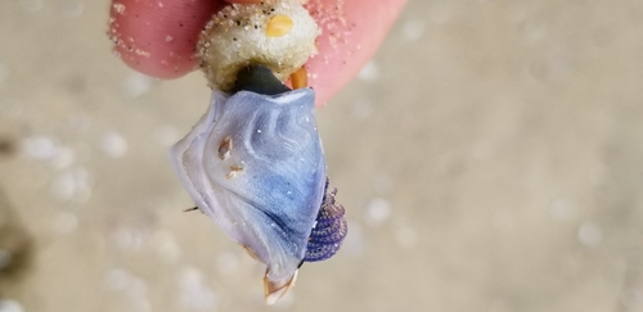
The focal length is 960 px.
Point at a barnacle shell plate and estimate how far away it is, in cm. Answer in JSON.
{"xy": [259, 173], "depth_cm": 12.2}
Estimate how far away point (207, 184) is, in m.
0.124
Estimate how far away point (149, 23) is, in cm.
17.3
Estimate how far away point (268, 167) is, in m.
0.122
